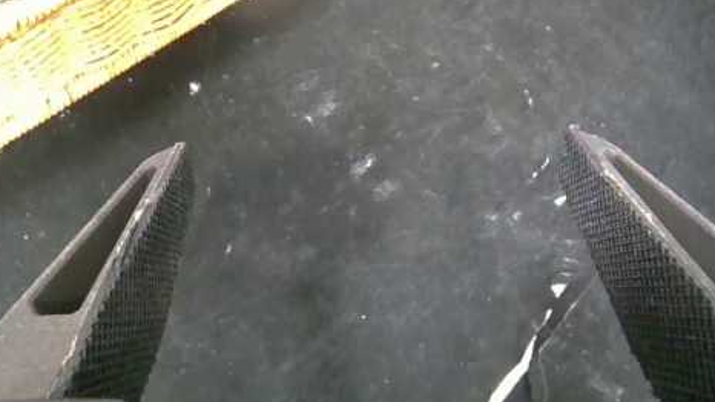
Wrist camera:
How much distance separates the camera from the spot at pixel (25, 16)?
15.7 cm.
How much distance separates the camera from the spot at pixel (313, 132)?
24.0 cm.
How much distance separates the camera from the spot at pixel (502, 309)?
23.9 cm.
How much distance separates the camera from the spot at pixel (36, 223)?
20.0 cm.
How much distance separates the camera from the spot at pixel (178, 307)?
20.5 cm.
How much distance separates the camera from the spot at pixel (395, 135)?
25.0 cm.
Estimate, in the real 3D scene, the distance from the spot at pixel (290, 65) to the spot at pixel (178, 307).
12.7 cm.
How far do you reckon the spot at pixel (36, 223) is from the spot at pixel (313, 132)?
12.7 cm.
